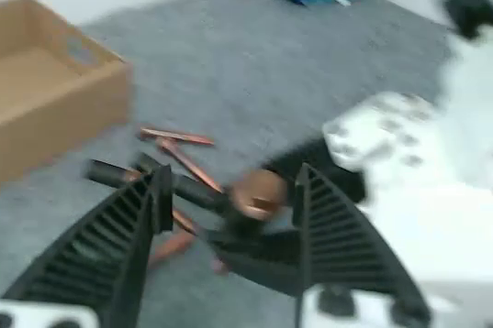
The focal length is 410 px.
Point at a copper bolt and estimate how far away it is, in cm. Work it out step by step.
Position in the image: (167, 145)
Endpoints: (159, 137), (212, 188)
Size in pixels = √((212 − 159)² + (188 − 137)²) = 74 px
Actual size ≈ 7.0 cm
Distance from the camera = focal length × actual size / size in pixels = 410 × 7.0 / 74 = 38.8 cm
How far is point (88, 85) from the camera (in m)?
0.361
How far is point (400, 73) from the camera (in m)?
0.533
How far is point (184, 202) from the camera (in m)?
0.355
